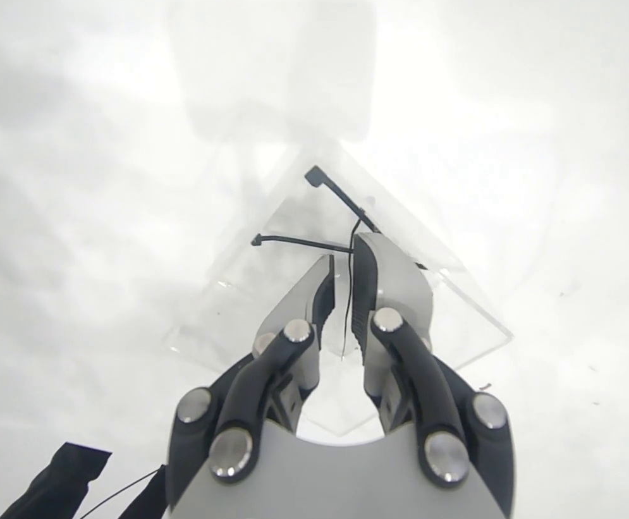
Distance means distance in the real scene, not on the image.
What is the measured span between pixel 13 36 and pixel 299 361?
0.473 ft

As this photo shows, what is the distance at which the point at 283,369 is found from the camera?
0.078 meters

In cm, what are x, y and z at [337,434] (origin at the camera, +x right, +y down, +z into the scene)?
(1.8, 12.8, 20.8)

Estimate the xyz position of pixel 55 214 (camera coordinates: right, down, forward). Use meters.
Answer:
(-0.114, -0.020, 0.137)

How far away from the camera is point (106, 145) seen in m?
0.118

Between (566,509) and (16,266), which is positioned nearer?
(16,266)

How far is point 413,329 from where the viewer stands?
3.23 inches

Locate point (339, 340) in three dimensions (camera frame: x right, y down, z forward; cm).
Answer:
(1.5, 4.5, 15.9)

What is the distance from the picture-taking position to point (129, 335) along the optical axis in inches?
6.85

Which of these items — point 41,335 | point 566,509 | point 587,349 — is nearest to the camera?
point 587,349

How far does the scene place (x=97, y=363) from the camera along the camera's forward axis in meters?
0.190

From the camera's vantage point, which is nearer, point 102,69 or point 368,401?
point 102,69

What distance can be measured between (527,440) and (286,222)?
22.8cm

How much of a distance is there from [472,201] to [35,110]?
0.172 metres

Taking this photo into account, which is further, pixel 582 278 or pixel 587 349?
pixel 587 349

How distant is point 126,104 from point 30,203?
69mm

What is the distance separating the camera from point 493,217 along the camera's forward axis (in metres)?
0.112

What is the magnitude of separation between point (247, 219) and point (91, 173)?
6.5cm

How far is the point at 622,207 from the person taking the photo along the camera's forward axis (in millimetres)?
103

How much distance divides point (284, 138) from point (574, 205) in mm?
120

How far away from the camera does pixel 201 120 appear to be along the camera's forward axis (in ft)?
0.356

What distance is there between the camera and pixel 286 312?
0.096m

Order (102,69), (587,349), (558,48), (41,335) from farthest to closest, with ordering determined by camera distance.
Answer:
(41,335)
(587,349)
(102,69)
(558,48)
